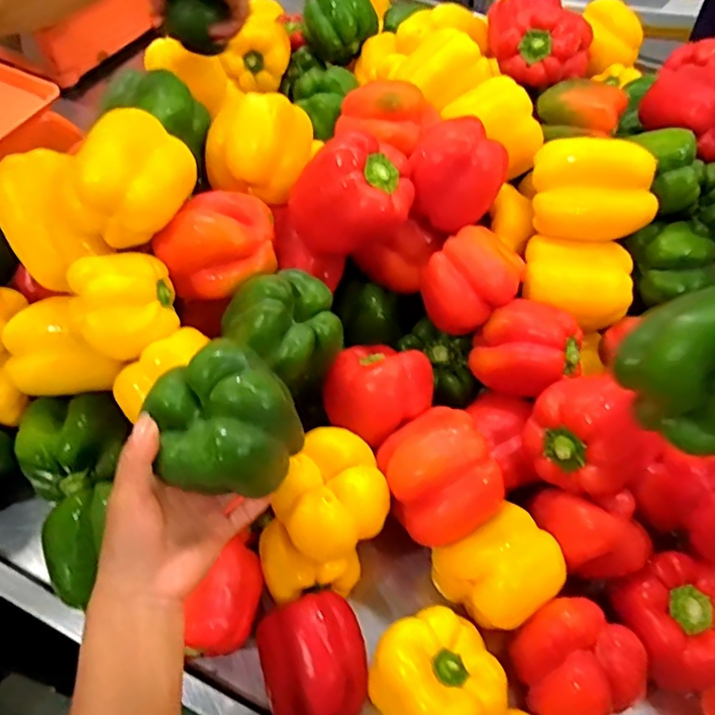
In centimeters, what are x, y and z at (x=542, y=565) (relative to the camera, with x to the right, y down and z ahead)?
(14.9, 16.7, 47.2)

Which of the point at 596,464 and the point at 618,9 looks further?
the point at 618,9

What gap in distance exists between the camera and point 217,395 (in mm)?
352

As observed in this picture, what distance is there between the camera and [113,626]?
329 millimetres

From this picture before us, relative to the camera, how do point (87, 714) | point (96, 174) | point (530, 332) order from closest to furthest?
point (87, 714)
point (96, 174)
point (530, 332)

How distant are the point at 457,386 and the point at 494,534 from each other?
5.74 inches

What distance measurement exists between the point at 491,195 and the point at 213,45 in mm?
372

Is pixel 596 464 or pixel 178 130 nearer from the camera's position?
pixel 596 464

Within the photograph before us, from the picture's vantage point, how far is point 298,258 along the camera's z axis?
1.790 ft

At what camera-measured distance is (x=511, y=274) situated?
0.524m

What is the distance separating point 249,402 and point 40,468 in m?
0.262

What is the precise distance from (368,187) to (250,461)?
0.249 m

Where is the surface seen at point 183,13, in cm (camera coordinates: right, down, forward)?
(-18.8, -37.1, 63.4)

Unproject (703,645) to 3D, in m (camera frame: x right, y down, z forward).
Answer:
(0.266, 0.221, 0.452)

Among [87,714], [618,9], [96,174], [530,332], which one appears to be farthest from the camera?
[618,9]

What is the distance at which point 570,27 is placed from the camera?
2.021 feet

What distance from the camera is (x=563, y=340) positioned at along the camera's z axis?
1.663ft

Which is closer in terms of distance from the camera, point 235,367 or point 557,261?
point 235,367

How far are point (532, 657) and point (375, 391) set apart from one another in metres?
0.241

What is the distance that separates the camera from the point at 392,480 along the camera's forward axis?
0.467 meters

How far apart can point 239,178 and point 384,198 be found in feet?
0.466

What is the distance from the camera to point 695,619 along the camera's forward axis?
46.5 centimetres

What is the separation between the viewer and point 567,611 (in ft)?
1.491
